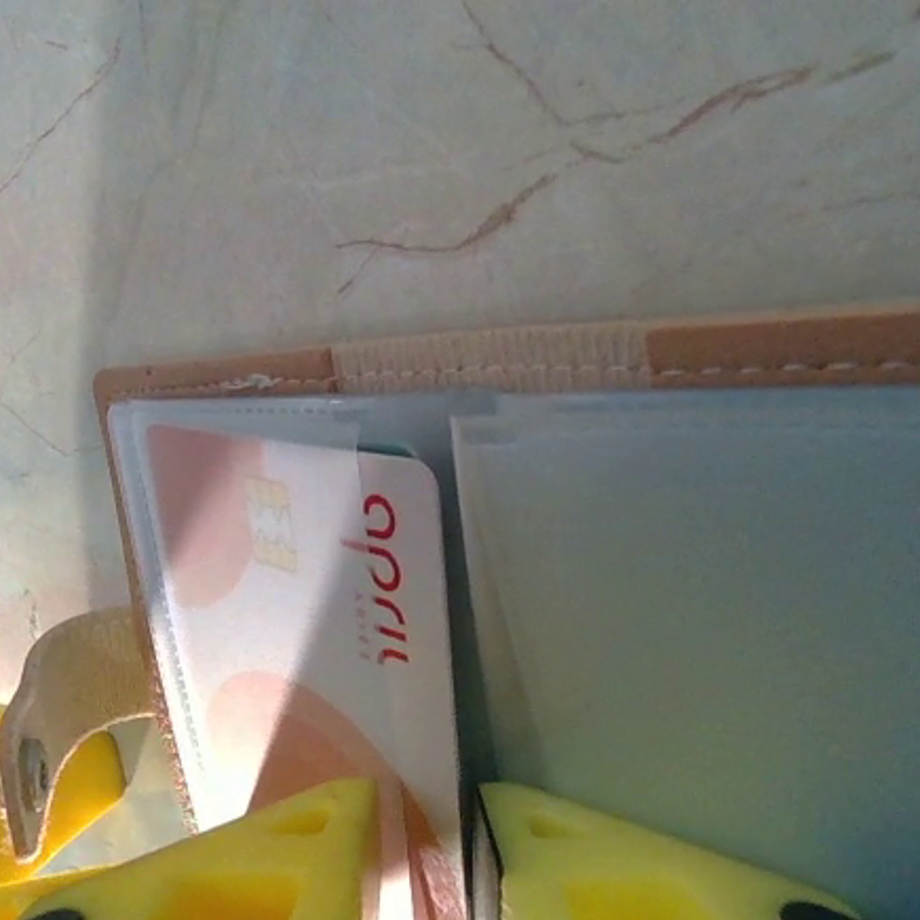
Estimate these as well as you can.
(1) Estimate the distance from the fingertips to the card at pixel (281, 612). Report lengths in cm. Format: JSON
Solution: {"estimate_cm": 3}
